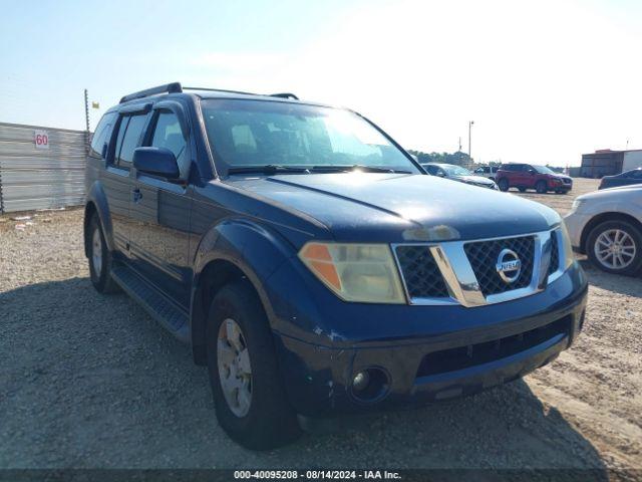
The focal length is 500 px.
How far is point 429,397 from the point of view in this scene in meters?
2.04

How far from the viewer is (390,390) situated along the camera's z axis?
200 cm

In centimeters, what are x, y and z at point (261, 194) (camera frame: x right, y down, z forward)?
(-30, -24, 253)

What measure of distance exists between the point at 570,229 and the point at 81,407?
20.0 feet

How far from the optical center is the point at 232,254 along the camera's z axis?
240 centimetres

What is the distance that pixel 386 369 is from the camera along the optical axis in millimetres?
1962

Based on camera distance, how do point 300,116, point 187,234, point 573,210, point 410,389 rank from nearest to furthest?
point 410,389 → point 187,234 → point 300,116 → point 573,210

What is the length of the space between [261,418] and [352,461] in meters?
0.53

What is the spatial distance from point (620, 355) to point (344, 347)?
9.08 feet

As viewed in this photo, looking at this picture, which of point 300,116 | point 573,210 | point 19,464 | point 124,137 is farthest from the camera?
point 573,210

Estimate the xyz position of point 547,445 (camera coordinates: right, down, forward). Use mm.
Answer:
(1145, 1034, 2533)

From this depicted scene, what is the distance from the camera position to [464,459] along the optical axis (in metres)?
2.42

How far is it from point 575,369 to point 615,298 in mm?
2168

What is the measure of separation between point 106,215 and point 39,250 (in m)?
3.63

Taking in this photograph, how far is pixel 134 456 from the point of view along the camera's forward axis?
2.47m

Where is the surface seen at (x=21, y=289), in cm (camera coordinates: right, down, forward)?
(-322, 52, 538)

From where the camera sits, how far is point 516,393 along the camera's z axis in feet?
10.00

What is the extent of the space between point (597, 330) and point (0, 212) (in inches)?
462

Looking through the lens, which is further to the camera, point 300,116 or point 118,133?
point 118,133

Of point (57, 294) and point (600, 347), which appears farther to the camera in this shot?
point (57, 294)

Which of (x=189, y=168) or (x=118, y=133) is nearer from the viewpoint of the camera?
(x=189, y=168)

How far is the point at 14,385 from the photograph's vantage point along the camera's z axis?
3195mm

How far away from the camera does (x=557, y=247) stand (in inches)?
105
